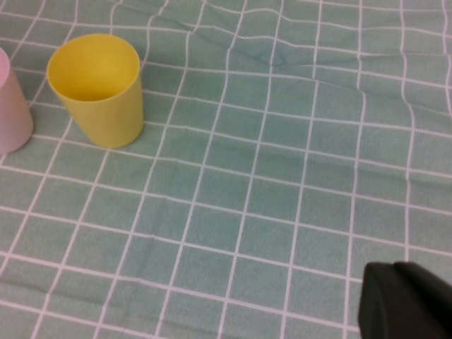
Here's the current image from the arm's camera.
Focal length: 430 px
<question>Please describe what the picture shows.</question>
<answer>A yellow cup and part of a pink object rest on a wrinkled green cloth with a white grid pattern, with a dark object at the lower right edge.</answer>
<question>What is the depth value of the yellow cup at (x=97, y=88), in mm?</question>
<answer>Approximately 419 mm</answer>
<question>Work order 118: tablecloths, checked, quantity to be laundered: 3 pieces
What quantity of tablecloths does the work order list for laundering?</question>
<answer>3 pieces</answer>
<question>Teleop here, how wide is the yellow cup at (x=97, y=88) so I can set the jaws, in mm?</question>
<answer>Approximately 74 mm</answer>
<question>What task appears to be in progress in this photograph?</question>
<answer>The task is not clear, as nothing is visibly being held or moved.</answer>
<question>Need the yellow cup at (x=97, y=88)'s length. Measure in mm.</question>
<answer>Approximately 104 mm</answer>
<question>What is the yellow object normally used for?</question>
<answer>Holding drinks</answer>
